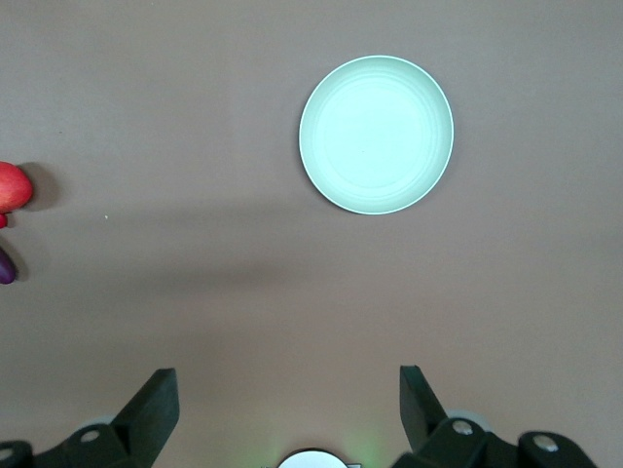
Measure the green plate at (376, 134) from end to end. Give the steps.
True size ≈ 22.6 cm
Endpoints: (375, 56), (375, 214)
Apparent size = 214 − 56 = 158 px
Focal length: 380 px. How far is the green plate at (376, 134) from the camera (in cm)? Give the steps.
Depth = focal length × true size / apparent size = 380 × 22.6 / 158 = 54.4 cm
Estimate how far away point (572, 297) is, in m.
0.628
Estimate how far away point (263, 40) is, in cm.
53.6
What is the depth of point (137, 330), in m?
0.635
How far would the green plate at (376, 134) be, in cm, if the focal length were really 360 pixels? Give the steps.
Depth = focal length × true size / apparent size = 360 × 22.6 / 158 = 51.5 cm
